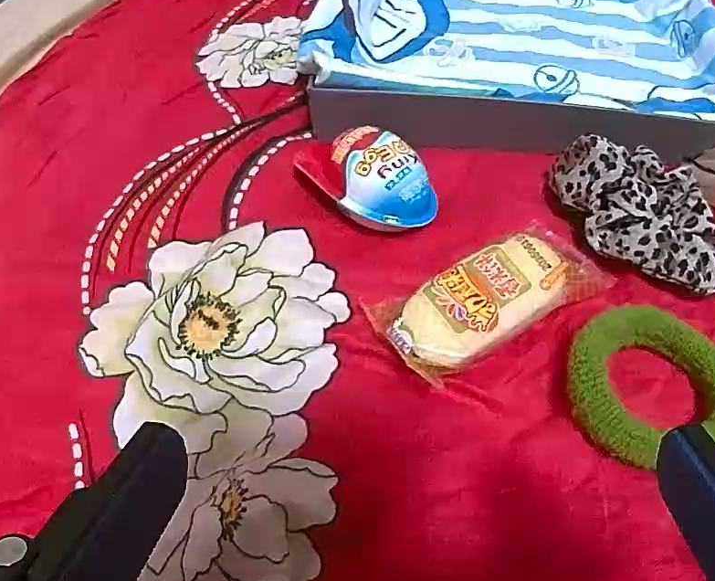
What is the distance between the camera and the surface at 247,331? Estimated at 24.6 cm.
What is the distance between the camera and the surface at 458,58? Estimated at 37.6 cm.
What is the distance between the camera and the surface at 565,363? Estimated at 22.8 cm.
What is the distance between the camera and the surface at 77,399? Estimated at 21.5 cm.
